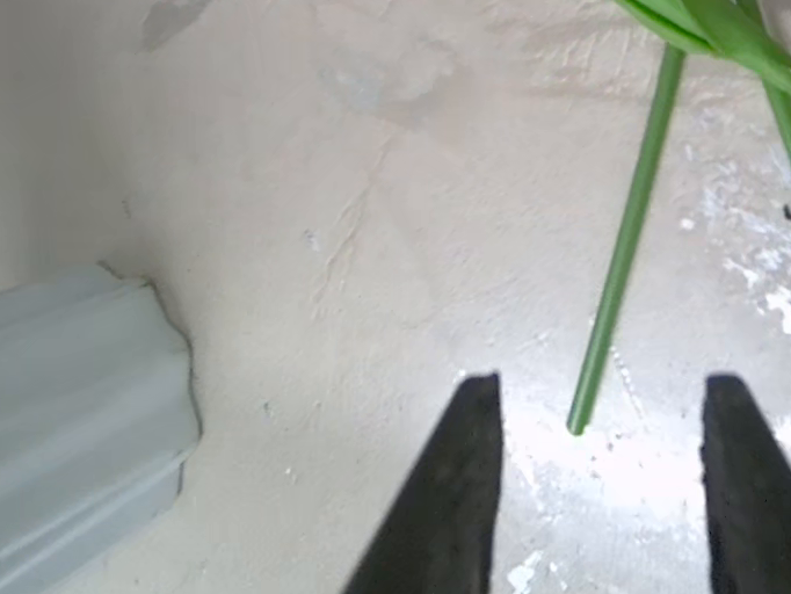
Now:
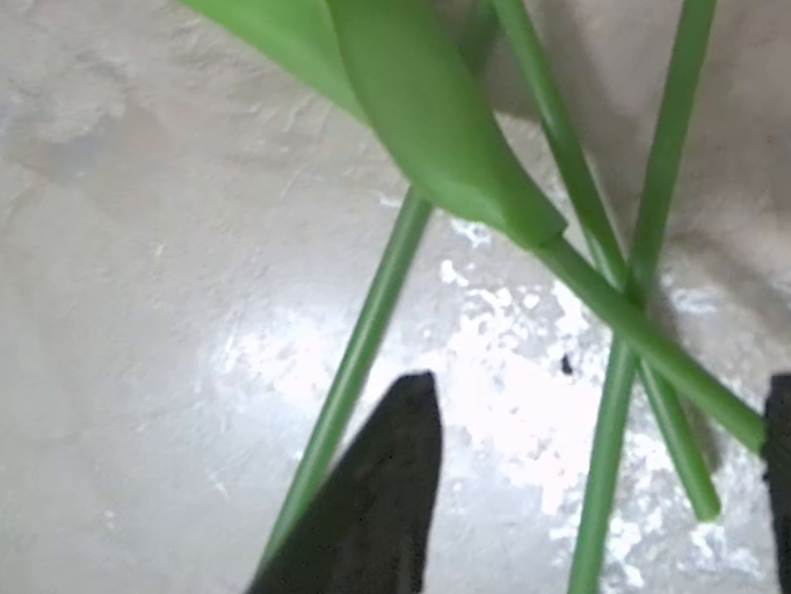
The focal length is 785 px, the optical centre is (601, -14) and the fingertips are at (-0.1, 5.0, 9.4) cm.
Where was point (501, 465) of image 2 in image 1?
[747, 300]
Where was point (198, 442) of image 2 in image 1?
[522, 308]
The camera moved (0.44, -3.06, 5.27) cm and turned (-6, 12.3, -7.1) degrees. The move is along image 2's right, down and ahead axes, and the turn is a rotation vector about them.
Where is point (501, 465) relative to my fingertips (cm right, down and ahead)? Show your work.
Match in image 1: (747, 300)
Lens distortion: small
With the camera's turn undone = (747, 300) rotated by (6, -12.3, 7.1) degrees = (542, 210)
Shift in y = 210 − 465 = -255 px
Pixels from centre = 210 − (-14) = 224 px
Depth = (focal length × move down − pixels from centre × move ahead) ÷ shift = (785 × (-3.06) − 224 × 5.27) ÷ (-255) = (-2402.1 − 1180.48) ÷ (-255) = -3582.58 ÷ (-255) = 14.0 cm
Right of the camera ≈ -1.8 cm
Down from the camera ≈ 8.0 cm
From the fingertips = (right, down, depth) − fingertips = (-1.8, 8.0, 14.0) − (-0.1, 5.0, 9.4) = (-1.7, 3.0, 4.6) cm
Between the fingers? no
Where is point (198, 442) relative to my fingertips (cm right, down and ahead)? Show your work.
Match in image 1: (522, 308)
Lens distortion: small
With the camera's turn undone = (522, 308) rotated by (6, -12.3, 7.1) degrees = (316, 206)
Shift in y = 206 − 442 = -236 px
Pixels from centre = 206 − (-14) = 220 px
Depth = (focal length × move down − pixels from centre × move ahead) ÷ shift = (785 × (-3.06) − 220 × 5.27) ÷ (-236) = (-2402.1 − 1159.4) ÷ (-236) = -3561.5 ÷ (-236) = 15.1 cm
Right of the camera ≈ -7.8 cm
Down from the camera ≈ 8.2 cm
From the fingertips = (right, down, depth) − fingertips = (-7.8, 8.2, 15.1) − (-0.1, 5.0, 9.4) = (-7.7, 3.2, 5.7) cm
Between the fingers? no
